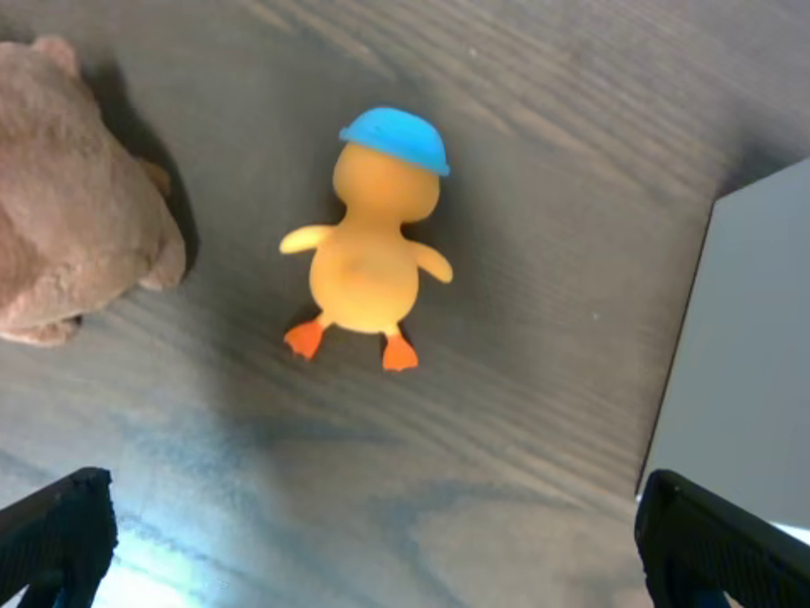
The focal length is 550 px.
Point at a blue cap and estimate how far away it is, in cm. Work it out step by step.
Position in the image: (385, 129)
Edges: (357, 120), (444, 151)
Apparent size = √((444 − 357)² + (151 − 120)²) = 92 px
True size ≈ 4.2 cm
Distance = focal length × true size / apparent size = 550 × 4.2 / 92 = 25.1 cm
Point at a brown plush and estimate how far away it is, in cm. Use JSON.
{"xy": [44, 227], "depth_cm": 18.1}
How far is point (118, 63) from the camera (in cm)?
27.2
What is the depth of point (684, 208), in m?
0.33
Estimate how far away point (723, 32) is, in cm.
36.1
